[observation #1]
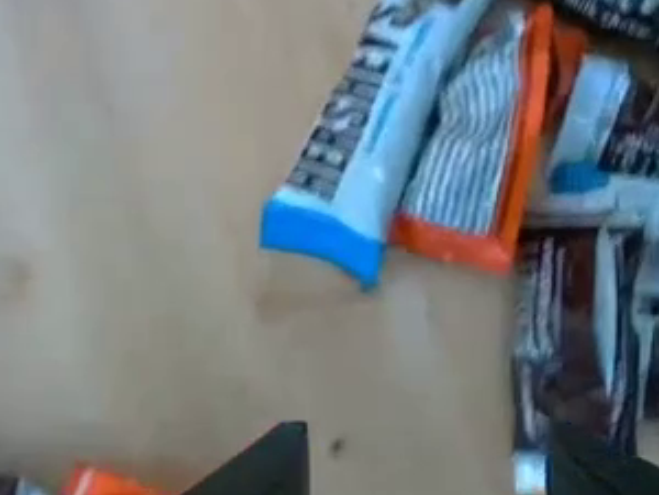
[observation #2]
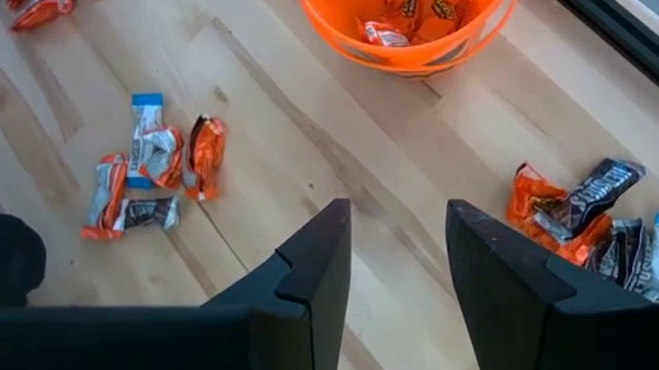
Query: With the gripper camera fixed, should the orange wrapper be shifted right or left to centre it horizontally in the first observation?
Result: left
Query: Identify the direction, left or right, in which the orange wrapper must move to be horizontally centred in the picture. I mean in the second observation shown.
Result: right
